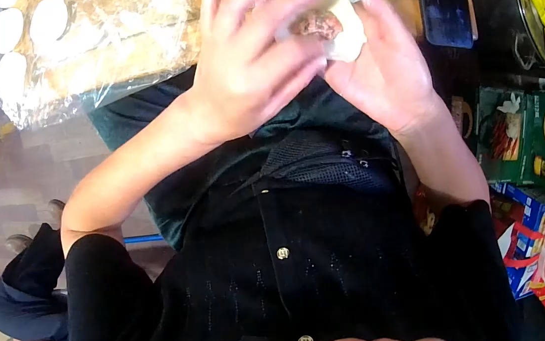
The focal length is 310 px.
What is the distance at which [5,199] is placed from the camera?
42.21 inches

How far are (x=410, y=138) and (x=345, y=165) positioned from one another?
0.357 feet

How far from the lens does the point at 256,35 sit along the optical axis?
7.37 inches

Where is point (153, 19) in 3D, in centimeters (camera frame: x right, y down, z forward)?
(-13.4, -18.1, 31.3)

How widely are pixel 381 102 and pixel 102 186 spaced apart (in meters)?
0.29

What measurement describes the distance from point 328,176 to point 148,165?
202 mm

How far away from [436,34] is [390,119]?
6.36 inches

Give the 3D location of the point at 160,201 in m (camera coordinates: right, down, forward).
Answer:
(-0.184, 0.052, 0.481)

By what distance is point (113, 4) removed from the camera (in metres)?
0.31

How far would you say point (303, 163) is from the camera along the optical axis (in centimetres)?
37.0

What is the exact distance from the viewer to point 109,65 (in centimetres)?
32.9

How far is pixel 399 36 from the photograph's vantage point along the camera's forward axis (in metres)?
0.20

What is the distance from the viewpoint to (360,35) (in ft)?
0.75

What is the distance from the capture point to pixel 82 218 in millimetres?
297

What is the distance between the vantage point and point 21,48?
315 millimetres

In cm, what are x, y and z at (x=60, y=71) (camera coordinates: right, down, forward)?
(-28.4, -13.8, 33.0)
